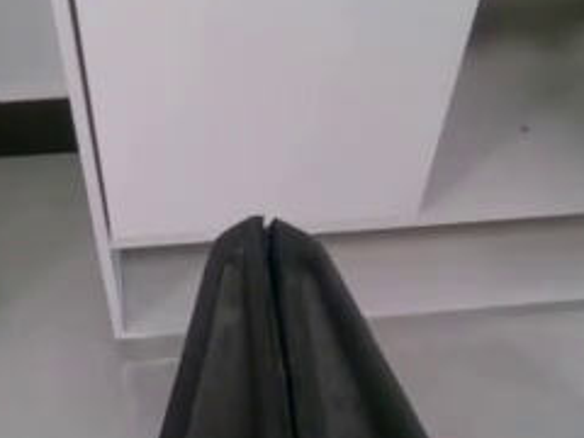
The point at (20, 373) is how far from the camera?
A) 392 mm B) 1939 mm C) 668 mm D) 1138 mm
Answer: C) 668 mm
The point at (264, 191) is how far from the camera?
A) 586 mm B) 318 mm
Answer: A) 586 mm
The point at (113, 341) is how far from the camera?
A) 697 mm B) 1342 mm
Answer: A) 697 mm
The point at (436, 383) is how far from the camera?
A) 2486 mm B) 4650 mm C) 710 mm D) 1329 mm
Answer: C) 710 mm
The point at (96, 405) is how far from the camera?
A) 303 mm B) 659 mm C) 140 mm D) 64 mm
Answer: B) 659 mm
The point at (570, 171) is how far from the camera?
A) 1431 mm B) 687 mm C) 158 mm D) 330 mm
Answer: B) 687 mm
